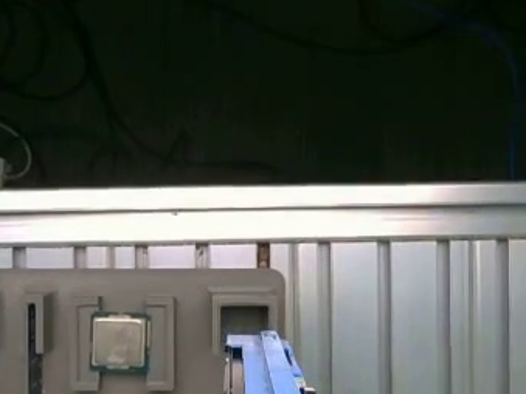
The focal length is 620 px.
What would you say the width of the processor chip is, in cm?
Approximately 3.5 cm.
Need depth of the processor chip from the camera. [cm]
Somewhere near 38.2 cm.
